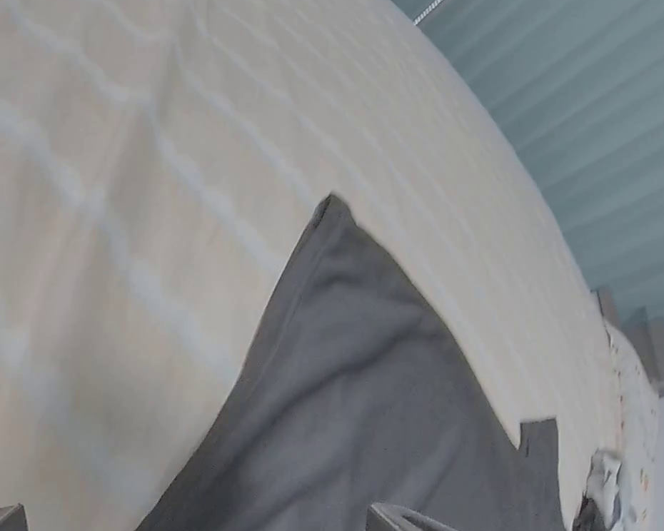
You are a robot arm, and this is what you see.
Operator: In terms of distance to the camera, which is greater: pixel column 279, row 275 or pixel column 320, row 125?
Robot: pixel column 320, row 125
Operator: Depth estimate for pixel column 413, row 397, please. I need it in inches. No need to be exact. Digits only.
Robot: 11
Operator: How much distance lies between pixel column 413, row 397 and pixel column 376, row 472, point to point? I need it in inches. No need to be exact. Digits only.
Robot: 3
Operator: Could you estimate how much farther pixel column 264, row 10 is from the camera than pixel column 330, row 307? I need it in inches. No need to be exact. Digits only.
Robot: 7
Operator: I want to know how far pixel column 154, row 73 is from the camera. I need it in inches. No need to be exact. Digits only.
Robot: 9
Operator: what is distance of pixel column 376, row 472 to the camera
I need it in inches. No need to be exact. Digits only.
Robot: 9
